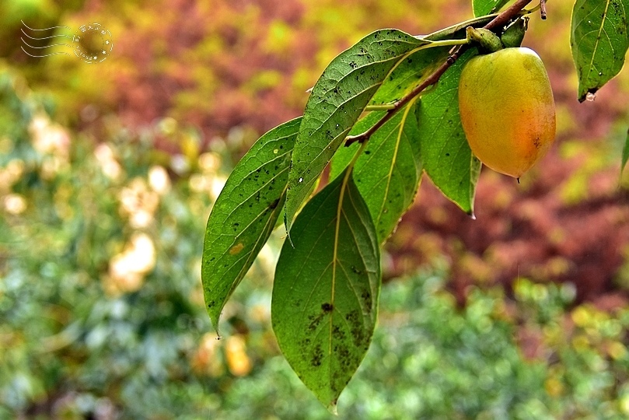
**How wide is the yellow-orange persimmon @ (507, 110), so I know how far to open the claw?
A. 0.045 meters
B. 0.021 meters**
A. 0.045 meters

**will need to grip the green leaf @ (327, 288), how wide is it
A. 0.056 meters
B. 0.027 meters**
A. 0.056 meters

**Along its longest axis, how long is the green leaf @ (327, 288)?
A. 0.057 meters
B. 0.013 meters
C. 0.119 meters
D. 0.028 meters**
C. 0.119 meters

